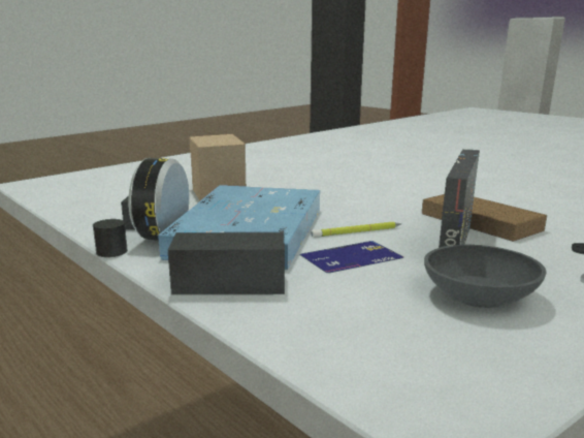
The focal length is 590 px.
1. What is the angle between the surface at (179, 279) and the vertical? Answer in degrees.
0
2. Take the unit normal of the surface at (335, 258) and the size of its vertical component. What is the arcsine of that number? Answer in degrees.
90
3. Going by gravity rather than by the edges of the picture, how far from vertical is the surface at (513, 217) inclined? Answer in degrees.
89
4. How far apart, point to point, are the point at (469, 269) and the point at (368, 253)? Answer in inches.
3.9
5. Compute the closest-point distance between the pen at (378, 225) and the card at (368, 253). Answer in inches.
1.1
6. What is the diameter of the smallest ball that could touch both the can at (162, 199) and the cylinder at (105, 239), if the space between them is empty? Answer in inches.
0.3
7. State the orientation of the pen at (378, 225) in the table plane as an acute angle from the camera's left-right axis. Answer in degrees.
19
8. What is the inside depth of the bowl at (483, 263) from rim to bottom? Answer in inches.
0.9
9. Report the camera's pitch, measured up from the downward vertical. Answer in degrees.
72
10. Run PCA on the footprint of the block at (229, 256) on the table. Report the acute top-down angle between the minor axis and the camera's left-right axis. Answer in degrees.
88
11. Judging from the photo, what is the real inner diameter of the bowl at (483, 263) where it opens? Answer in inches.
3.3
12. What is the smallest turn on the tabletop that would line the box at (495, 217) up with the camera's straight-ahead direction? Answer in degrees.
37
